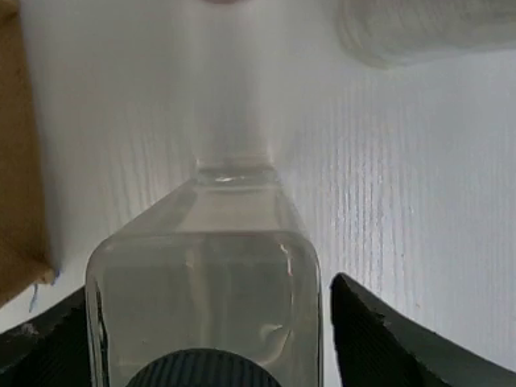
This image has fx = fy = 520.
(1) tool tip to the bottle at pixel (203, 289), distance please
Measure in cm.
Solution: 5.6 cm
